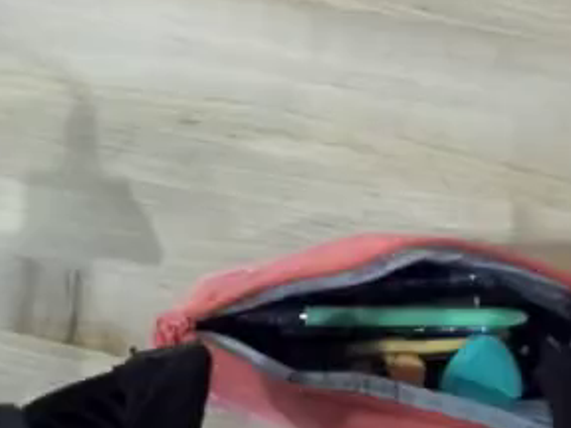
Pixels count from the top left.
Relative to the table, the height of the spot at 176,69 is 0.0in.
